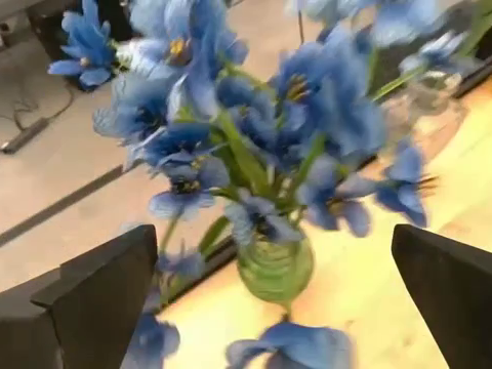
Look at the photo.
If the blue flowers located at x=252, y=133 and the green vase located at x=275, y=269 swapped places, would the blue flowers located at x=252, y=133 look bigger to the camera afterward?
[A] no
[B] yes
Answer:
A
If the lens is focused on the blue flowers located at x=252, y=133, should I tell the photographer to turn the focus nearer or farther to sharpen the green vase located at x=275, y=269?
[A] farther
[B] nearer
Answer:
A
